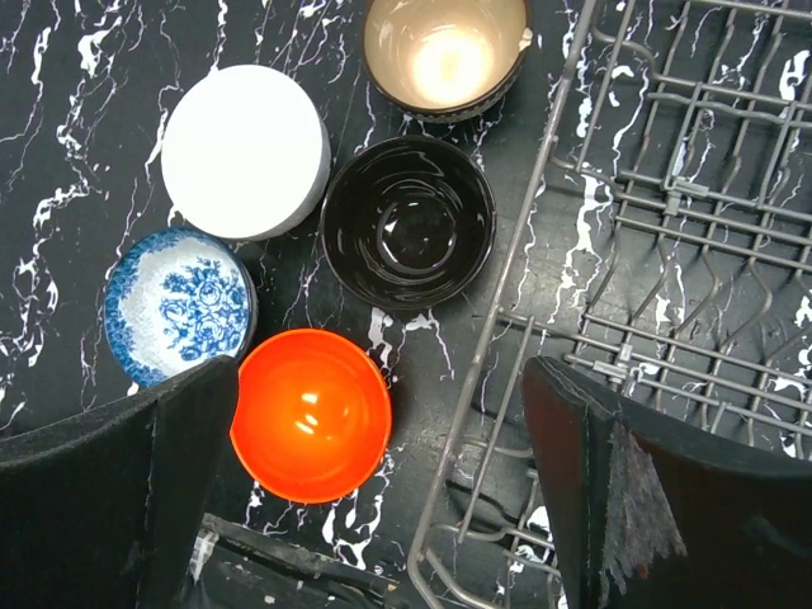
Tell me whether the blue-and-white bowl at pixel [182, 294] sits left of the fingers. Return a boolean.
True
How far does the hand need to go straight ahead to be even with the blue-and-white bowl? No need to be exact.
I'd say 0.18 metres.
